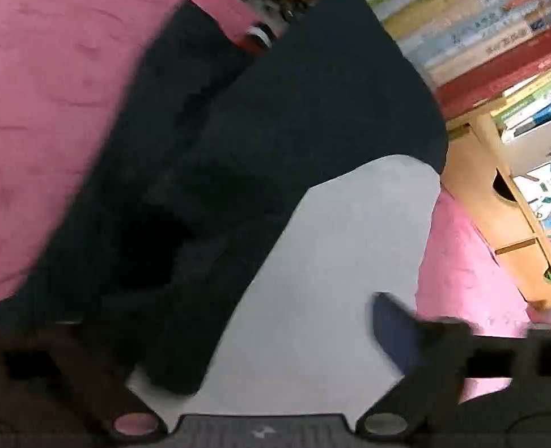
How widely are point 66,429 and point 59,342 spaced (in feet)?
0.09

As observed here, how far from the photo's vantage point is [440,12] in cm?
33.8

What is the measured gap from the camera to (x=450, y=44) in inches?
14.25

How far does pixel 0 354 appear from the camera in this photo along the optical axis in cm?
7.1

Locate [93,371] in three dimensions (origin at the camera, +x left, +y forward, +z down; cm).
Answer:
(3.4, 7.3, 2.8)

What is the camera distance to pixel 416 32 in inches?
14.18

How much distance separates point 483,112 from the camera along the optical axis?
0.39 meters

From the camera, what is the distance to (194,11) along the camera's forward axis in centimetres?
24.9

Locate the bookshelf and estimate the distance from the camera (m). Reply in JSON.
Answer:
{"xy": [520, 17], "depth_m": 0.320}

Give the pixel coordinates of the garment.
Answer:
[319,228]

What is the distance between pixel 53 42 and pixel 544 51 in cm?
40.6

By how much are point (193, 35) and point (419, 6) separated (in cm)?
22.0

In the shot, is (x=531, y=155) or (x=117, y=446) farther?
(x=531, y=155)

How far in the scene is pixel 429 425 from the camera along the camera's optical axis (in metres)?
0.06

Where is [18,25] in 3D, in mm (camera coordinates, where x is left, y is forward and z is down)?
(124, 165, -95)

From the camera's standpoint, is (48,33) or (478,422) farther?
(48,33)

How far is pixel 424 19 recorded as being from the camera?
0.35 metres

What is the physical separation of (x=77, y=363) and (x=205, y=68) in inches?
7.97

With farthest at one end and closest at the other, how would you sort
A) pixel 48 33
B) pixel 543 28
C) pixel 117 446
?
pixel 543 28, pixel 48 33, pixel 117 446
